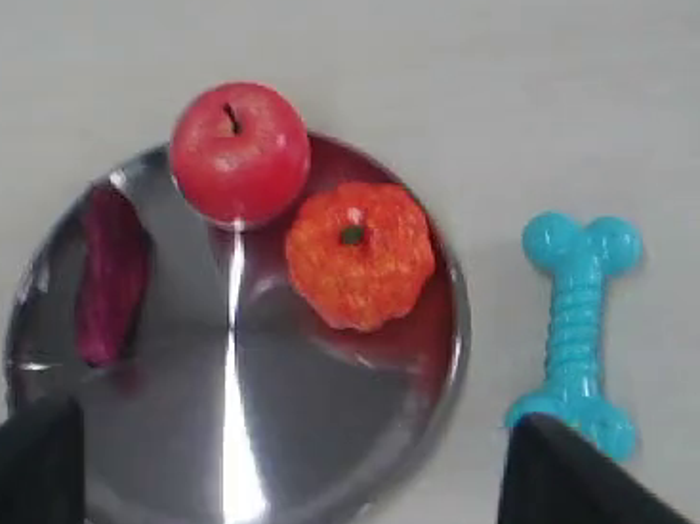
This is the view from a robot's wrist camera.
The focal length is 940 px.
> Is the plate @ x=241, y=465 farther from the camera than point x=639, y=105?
no
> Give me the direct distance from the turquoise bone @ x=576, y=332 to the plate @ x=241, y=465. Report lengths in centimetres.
18.7
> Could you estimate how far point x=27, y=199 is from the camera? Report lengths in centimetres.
60.2
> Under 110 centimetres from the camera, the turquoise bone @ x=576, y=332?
yes
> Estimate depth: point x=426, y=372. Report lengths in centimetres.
50.8
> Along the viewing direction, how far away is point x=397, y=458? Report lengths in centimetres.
49.1
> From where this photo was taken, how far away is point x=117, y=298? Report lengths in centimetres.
53.3
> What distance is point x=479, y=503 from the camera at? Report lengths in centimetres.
48.1
